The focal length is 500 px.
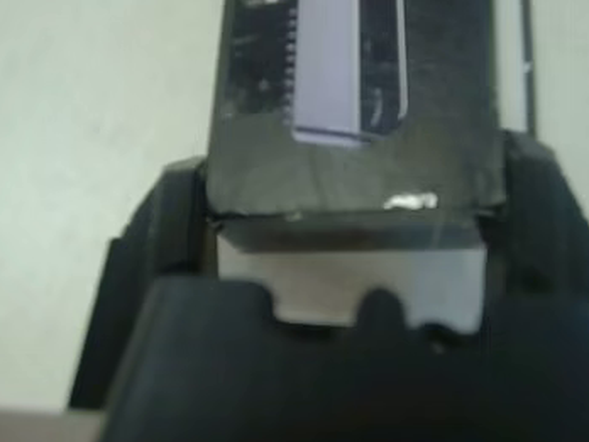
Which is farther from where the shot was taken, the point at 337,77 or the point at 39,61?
the point at 39,61

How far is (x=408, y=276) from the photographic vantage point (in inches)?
5.17

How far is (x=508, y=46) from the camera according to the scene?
159 millimetres

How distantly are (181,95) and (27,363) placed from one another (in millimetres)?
79

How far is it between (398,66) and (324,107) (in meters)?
0.02

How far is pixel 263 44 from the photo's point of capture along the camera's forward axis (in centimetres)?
9.9

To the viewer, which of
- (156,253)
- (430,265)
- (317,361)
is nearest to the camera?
(317,361)

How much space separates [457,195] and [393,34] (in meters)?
0.04

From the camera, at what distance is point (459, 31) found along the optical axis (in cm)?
9.2

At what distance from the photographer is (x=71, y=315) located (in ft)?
0.42

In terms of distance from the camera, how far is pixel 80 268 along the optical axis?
0.13 meters

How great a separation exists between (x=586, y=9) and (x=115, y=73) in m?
0.16

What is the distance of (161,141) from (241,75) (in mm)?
53

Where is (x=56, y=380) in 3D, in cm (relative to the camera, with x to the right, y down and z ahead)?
(-5.5, 3.7, 12.3)

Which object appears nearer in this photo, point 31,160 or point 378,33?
point 378,33

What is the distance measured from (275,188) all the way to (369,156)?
0.058 ft

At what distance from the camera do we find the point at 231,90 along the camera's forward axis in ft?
0.32

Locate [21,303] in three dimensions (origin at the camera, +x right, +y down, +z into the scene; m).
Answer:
(-0.065, 0.020, 0.127)

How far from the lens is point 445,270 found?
131 millimetres

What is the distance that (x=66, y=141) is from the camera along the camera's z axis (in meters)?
0.14

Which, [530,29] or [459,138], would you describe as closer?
[459,138]

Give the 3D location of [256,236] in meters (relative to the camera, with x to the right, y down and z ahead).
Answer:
(-0.007, 0.003, 0.096)

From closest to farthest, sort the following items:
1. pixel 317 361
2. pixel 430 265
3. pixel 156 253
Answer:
pixel 317 361 → pixel 156 253 → pixel 430 265
